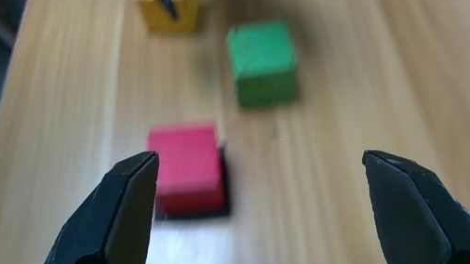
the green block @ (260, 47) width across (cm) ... 4.0
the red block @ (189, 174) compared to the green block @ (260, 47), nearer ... red block
